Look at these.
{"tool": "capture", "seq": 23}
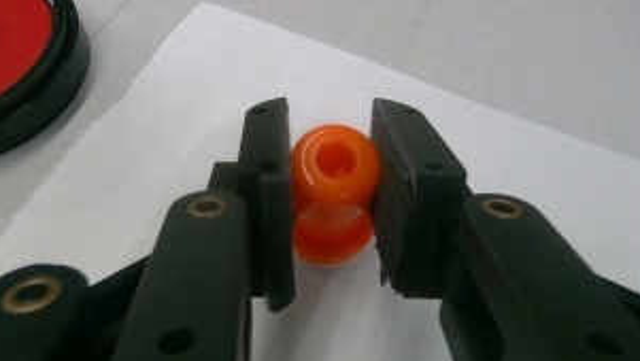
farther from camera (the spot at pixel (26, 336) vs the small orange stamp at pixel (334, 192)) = The small orange stamp at pixel (334, 192)
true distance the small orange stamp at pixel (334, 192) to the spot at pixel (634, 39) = 0.132 m
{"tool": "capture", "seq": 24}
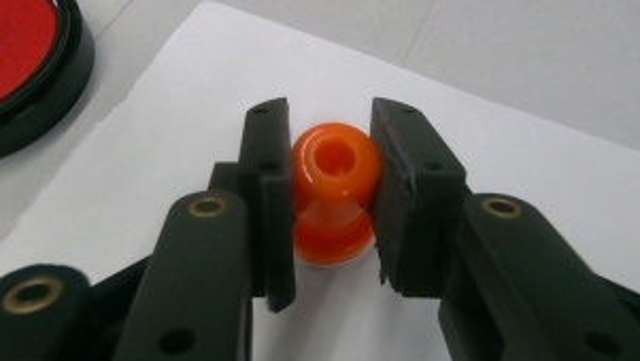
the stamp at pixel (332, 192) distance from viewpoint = 0.096 m
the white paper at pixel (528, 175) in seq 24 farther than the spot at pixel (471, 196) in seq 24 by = 0.049 m
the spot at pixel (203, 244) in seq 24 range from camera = 0.065 m
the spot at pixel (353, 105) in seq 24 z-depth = 0.136 m
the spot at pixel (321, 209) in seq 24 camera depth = 0.099 m
